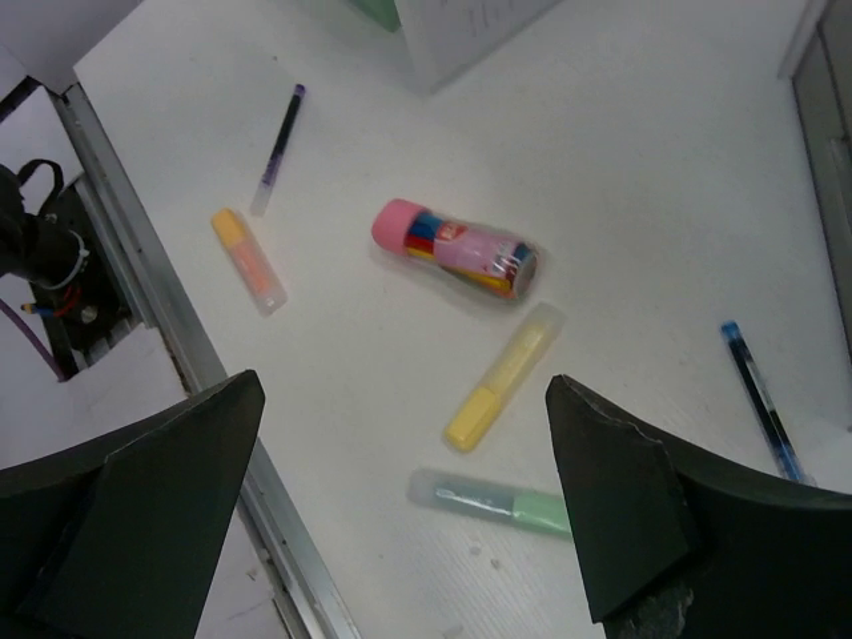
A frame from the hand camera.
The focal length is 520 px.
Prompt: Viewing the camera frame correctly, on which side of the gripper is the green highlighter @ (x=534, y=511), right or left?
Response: right

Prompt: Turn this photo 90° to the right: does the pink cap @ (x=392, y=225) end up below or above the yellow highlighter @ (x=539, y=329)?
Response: above

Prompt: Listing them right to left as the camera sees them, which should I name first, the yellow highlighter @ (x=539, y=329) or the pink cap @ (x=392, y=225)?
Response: the yellow highlighter

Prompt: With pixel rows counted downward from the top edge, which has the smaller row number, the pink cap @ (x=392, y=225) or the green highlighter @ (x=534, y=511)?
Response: the pink cap

